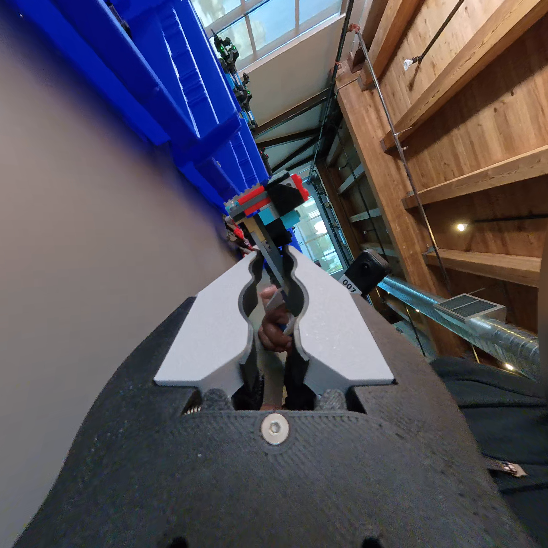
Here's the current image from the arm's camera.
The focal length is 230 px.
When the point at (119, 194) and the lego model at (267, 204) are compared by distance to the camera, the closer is the lego model at (267, 204).
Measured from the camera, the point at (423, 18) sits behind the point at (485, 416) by 265 cm.
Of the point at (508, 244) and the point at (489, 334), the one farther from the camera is the point at (508, 244).
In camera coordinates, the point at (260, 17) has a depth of 299 cm.
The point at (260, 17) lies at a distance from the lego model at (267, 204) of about 436 cm.
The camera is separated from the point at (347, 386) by 6 cm.
